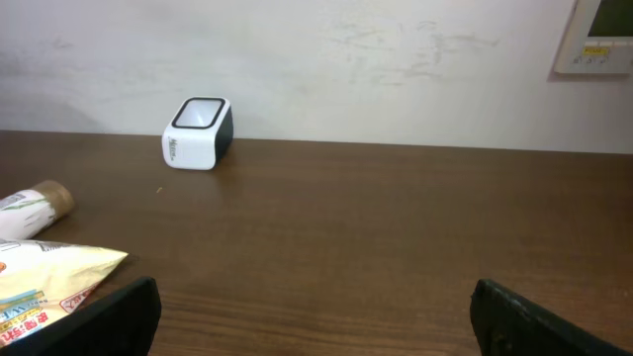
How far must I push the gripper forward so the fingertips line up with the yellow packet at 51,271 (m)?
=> Approx. 0.131 m
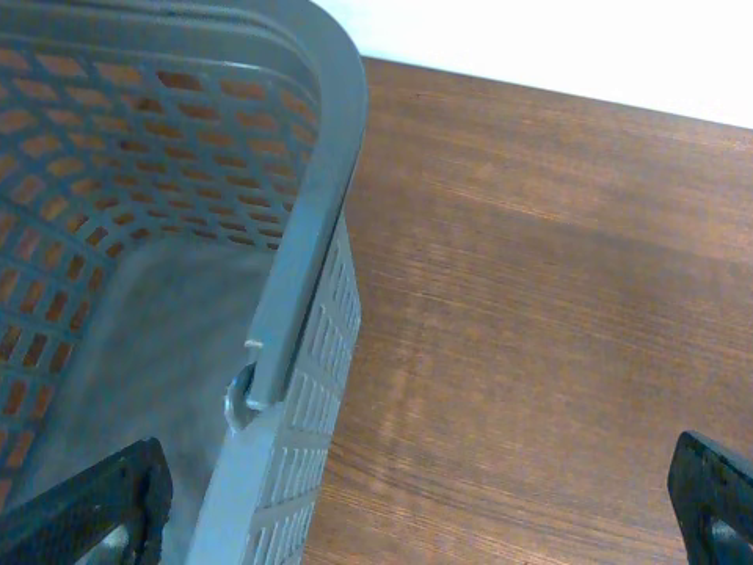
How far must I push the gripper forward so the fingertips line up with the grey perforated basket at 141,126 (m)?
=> Approx. 0.256 m
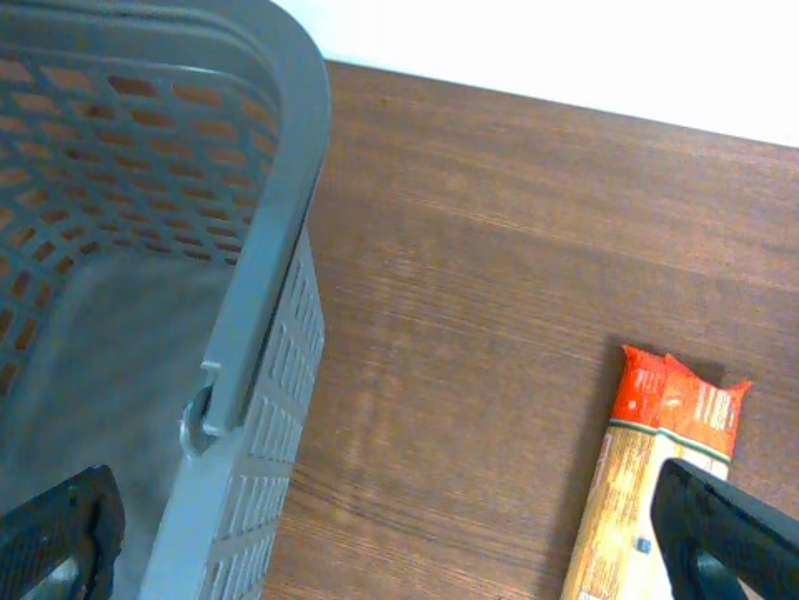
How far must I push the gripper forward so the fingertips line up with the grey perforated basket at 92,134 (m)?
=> Approx. 0.256 m
